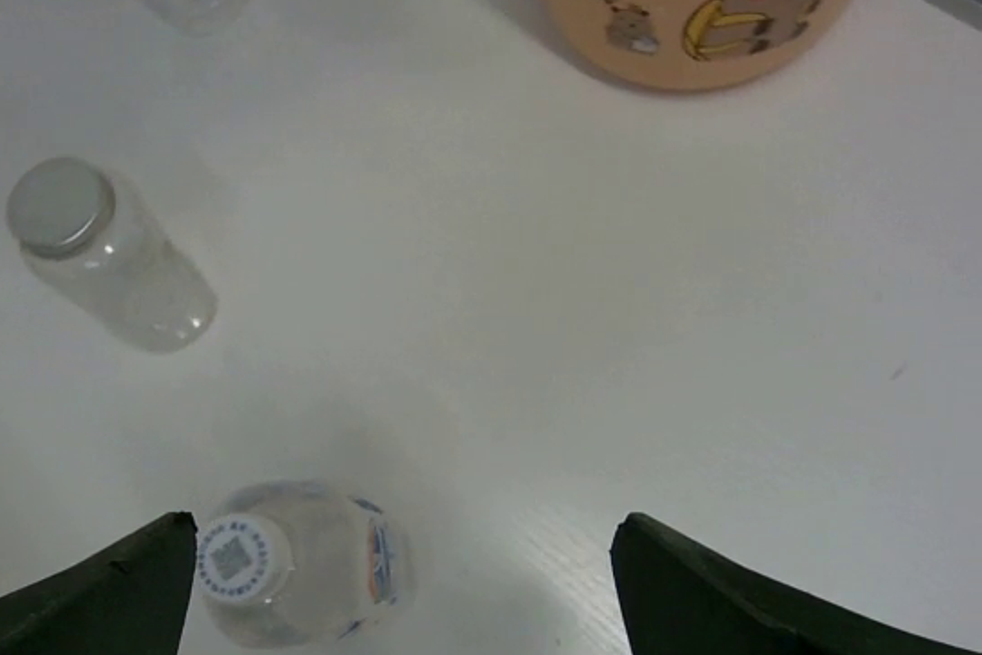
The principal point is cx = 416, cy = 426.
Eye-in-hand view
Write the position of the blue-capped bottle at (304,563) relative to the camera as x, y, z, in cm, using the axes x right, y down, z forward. (-3.9, 4.8, 25.1)
